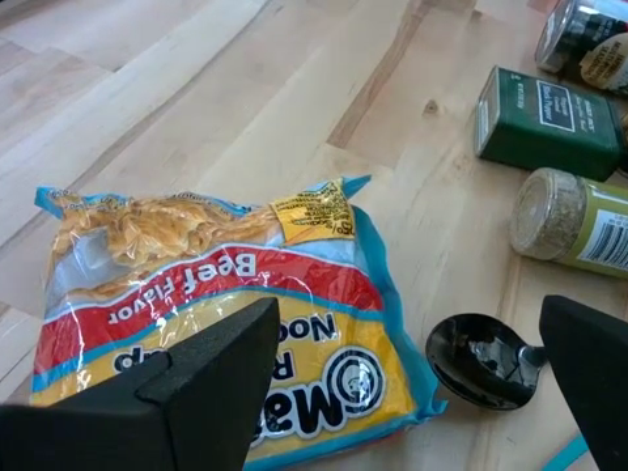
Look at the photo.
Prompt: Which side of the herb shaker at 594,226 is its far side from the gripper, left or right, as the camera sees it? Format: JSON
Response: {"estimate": "right"}

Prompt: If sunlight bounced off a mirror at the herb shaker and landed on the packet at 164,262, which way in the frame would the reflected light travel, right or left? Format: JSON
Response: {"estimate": "left"}

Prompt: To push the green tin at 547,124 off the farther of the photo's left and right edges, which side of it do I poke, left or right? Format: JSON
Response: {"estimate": "right"}

